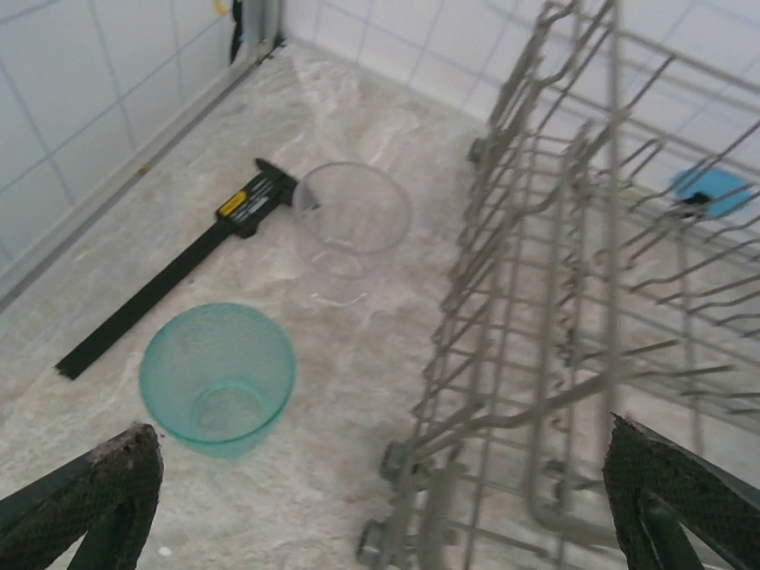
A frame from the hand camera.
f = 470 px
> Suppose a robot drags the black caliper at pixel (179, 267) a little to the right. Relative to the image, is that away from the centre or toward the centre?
toward the centre
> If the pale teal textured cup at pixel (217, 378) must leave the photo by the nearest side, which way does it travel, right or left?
left
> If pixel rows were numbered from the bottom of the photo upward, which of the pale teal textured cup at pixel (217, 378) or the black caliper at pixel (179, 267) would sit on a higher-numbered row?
the black caliper
